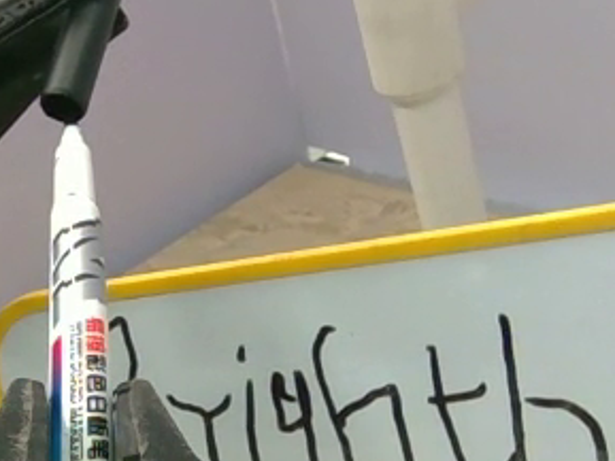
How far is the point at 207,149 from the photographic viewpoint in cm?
91.0

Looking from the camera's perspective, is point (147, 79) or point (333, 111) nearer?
point (147, 79)

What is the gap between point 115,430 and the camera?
12.6cm

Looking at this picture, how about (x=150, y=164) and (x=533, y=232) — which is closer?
(x=533, y=232)

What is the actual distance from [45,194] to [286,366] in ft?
1.90

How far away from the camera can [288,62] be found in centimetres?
95.7

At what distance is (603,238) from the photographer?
9.73 inches

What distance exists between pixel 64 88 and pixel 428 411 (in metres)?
0.13

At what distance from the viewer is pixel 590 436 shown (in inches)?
10.10

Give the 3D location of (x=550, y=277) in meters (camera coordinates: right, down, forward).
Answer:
(0.059, 0.012, 0.251)

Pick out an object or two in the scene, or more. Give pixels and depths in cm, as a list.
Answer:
- black cap (79, 52): 20.7 cm
- marker (79, 332): 14.5 cm

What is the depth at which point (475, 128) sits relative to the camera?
0.83 m

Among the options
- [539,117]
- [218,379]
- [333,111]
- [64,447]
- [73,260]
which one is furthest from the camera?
[333,111]

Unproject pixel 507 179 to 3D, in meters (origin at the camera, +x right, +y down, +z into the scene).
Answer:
(0.159, -0.040, 0.829)

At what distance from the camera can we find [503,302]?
253mm

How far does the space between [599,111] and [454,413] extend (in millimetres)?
522

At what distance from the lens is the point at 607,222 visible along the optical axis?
0.25 metres

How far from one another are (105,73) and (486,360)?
24.52 inches
